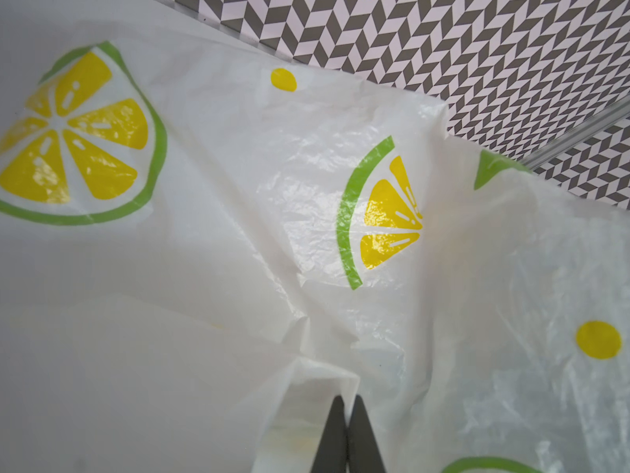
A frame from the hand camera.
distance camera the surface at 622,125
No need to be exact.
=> About 56 cm from the camera.
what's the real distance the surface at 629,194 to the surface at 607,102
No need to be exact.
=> About 20 cm apart.
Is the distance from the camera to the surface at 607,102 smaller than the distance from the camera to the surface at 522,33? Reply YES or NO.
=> NO
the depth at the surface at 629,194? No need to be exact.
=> The surface at 629,194 sits about 55 cm away.
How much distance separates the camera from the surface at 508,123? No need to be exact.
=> The depth is 60 cm.
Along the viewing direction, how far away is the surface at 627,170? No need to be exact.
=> It's 56 cm away.
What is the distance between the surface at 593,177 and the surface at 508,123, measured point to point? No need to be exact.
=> It's about 26 cm.
